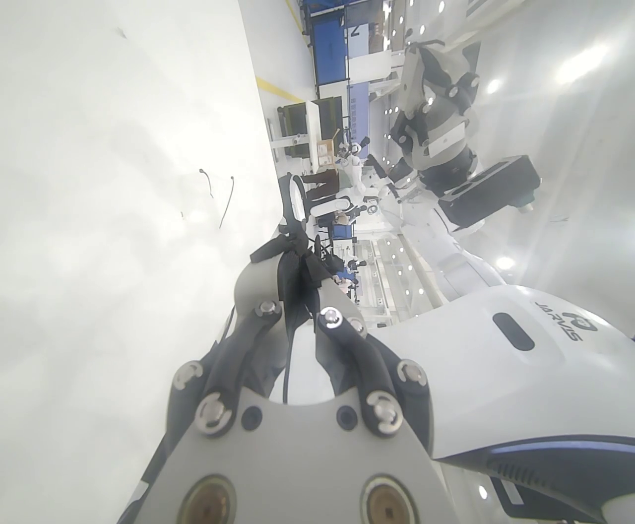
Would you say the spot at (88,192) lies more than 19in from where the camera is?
no
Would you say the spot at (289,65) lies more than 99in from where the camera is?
yes
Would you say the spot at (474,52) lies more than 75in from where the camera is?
yes
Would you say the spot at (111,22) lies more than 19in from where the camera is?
no
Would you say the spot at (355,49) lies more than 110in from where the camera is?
yes
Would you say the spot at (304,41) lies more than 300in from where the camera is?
no
